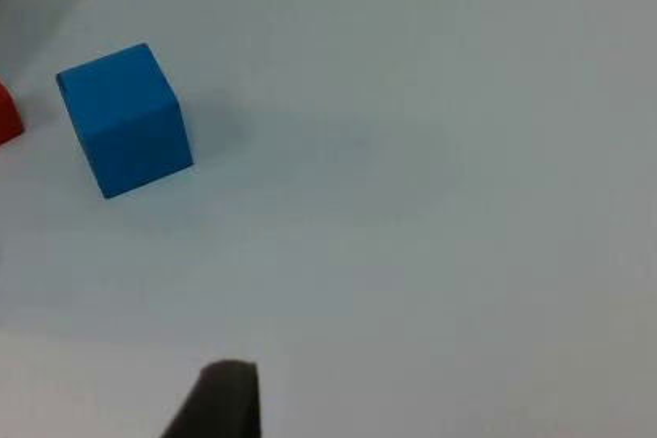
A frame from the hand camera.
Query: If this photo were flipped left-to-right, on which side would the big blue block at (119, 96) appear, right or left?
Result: right
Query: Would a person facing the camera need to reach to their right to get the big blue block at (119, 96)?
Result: yes
